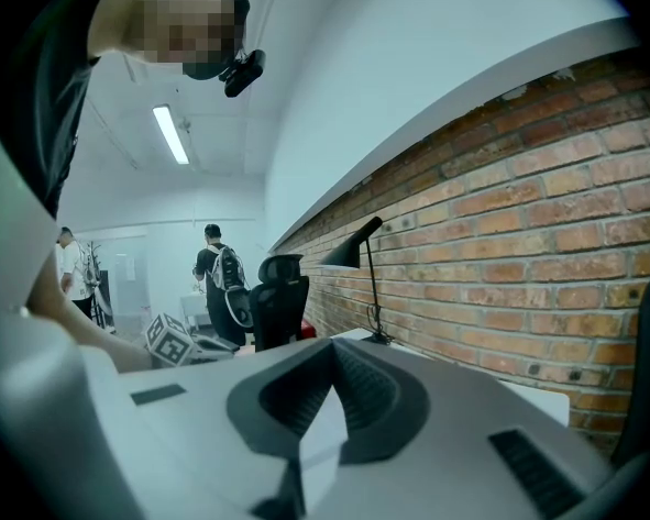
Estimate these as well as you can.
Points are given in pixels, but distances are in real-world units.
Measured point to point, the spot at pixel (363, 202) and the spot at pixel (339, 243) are 30.8 centimetres apart.
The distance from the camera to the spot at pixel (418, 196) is 48.3 centimetres.
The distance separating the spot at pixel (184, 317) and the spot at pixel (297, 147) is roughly 302.1 centimetres.
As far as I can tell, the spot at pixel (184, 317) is 221.6 centimetres from the camera.
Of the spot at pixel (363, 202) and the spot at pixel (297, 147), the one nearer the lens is the spot at pixel (363, 202).
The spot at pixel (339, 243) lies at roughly 98.3 centimetres from the camera.
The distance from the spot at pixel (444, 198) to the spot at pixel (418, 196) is 9.6 centimetres.
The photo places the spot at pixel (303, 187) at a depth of 109.3 centimetres.
